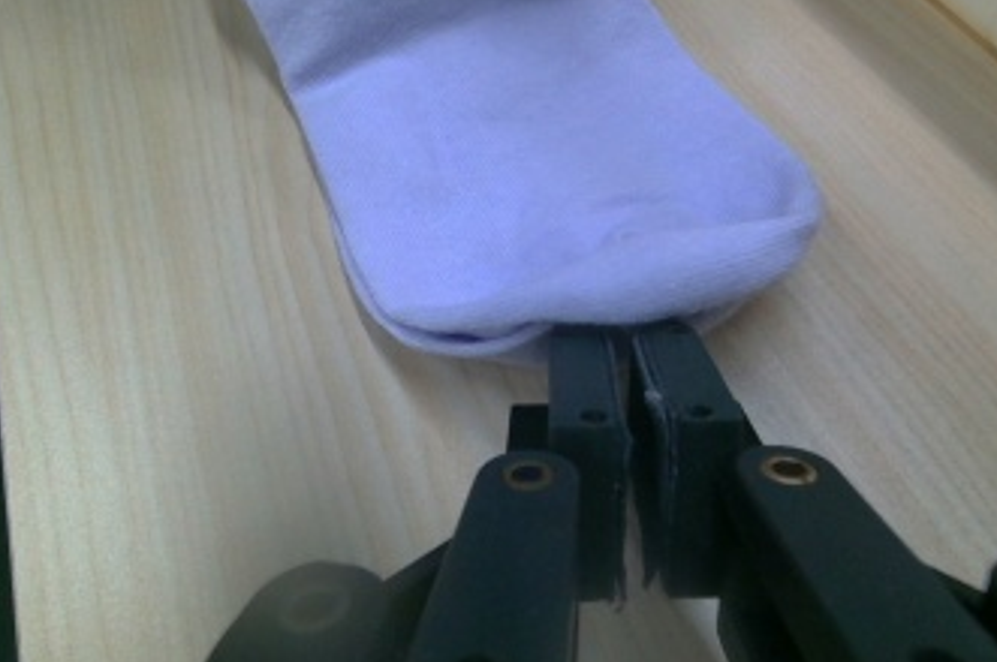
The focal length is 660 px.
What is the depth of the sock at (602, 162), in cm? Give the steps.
Real span ≈ 9.3 cm
Endpoints: (317, 162), (802, 162)
Apparent span = 802 - 317 = 485 px
Distance from the camera = focal length * real span / apparent span = 660 * 9.3 / 485 = 12.7 cm
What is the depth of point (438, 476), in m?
0.111
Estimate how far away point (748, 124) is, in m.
0.120
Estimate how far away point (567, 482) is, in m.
0.065
